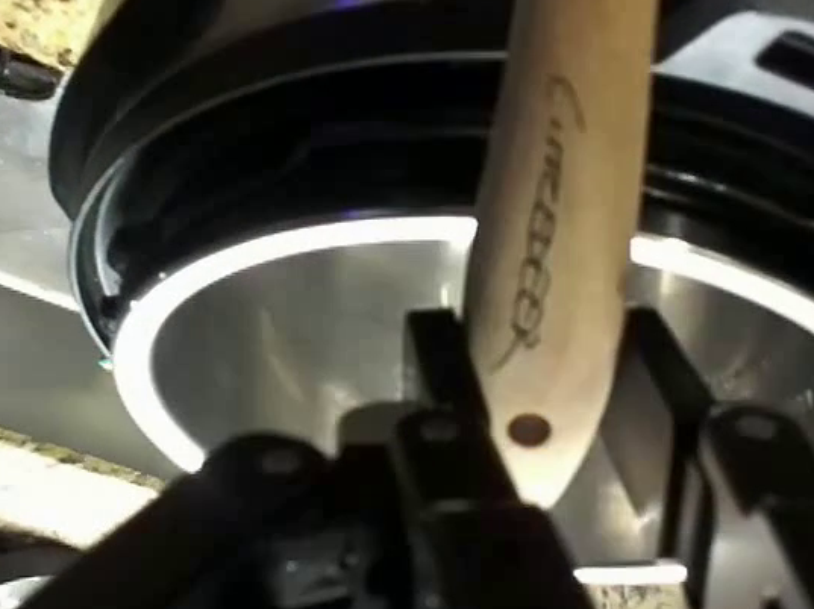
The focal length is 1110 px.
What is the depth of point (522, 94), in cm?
15.1
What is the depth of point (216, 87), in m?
0.22
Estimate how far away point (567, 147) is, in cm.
14.8
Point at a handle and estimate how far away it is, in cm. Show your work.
Pixel: (560, 185)
Edge pixels: (497, 103), (645, 124)
Apparent size = sqrt((645 - 497)^2 + (124 - 103)^2) = 149 px
Physical size ≈ 2.0 cm
Depth = focal length * physical size / apparent size = 1110 * 2.0 / 149 = 14.9 cm
